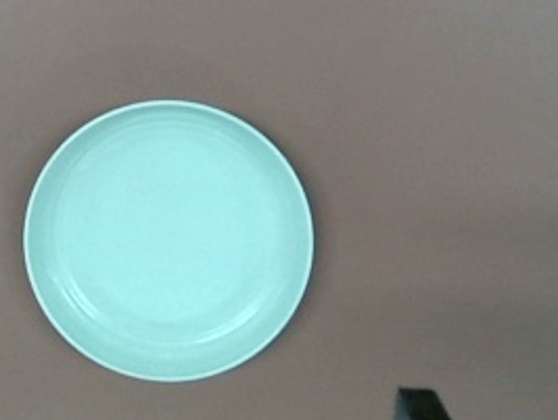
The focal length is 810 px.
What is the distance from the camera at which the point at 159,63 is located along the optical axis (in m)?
0.55

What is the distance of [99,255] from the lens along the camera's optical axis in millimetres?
576

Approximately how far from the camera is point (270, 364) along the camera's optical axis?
608 mm

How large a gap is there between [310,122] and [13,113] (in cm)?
20.9

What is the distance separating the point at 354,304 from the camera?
1.968 feet

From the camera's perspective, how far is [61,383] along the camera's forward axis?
604 mm

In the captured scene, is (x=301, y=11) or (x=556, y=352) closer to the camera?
(x=301, y=11)

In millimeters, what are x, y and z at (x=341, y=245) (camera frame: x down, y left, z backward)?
(24, -43, -589)

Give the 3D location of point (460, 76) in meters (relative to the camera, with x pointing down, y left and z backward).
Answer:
(-0.094, -0.125, -0.566)

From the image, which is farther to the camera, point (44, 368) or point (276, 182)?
point (44, 368)

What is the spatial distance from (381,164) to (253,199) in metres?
0.09

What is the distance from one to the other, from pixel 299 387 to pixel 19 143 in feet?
0.88

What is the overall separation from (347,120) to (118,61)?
16.6cm

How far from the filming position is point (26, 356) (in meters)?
0.60

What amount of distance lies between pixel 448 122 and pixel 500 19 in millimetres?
79

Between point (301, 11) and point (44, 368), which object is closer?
point (301, 11)

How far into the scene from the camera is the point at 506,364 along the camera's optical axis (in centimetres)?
61.6

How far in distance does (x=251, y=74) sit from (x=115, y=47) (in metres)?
0.10

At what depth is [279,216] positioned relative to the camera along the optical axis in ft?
1.88

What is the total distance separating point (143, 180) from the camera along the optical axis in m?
0.56

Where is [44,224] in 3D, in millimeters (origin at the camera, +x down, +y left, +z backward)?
(10, 164, -559)
